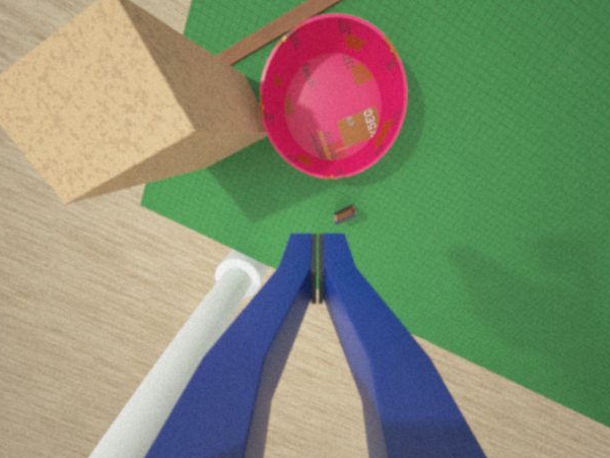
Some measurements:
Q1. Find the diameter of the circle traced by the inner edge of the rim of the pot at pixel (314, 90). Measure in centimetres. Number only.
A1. 18.0

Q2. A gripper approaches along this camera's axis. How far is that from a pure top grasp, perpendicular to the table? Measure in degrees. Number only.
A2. 22

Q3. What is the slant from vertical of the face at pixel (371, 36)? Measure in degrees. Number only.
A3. 6

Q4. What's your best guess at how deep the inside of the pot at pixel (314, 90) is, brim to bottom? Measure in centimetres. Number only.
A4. 7.8

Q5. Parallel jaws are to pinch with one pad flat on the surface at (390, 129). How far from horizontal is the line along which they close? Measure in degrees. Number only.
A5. 9

